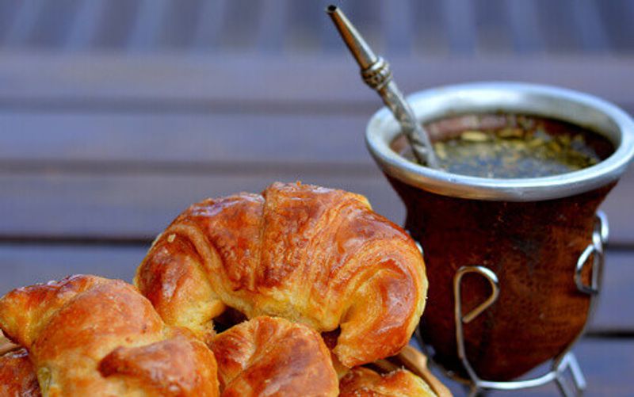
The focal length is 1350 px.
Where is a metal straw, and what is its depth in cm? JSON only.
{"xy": [384, 86], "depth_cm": 47.3}
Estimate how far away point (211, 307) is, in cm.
41.7
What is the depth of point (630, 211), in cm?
58.6
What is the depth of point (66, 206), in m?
0.596
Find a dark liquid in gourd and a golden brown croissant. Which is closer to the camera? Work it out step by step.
Dark liquid in gourd: at (512, 146), depth ≈ 50.4 cm
Golden brown croissant: at (292, 266), depth ≈ 40.7 cm
Compare the depths: 40.7 < 50.4
Closer: golden brown croissant
